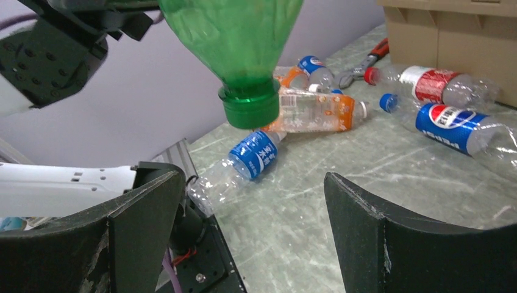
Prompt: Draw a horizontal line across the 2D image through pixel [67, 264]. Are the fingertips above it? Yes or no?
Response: Yes.

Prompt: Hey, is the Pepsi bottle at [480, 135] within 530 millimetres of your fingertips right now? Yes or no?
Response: Yes.

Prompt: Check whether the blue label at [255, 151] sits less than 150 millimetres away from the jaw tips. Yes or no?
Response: No.

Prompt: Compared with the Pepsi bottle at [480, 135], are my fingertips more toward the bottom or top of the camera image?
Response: Bottom.

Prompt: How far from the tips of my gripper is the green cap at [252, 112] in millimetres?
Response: 40 millimetres.

